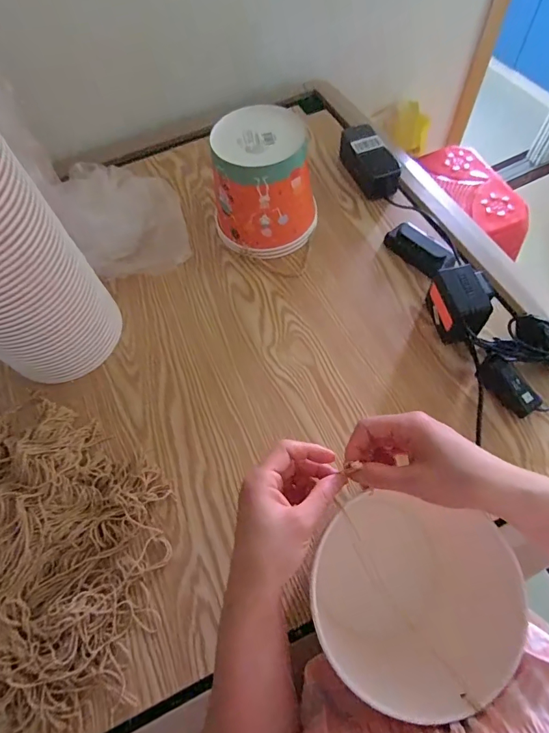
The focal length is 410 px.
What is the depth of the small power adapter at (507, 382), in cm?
50.2
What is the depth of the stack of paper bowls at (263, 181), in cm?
60.0
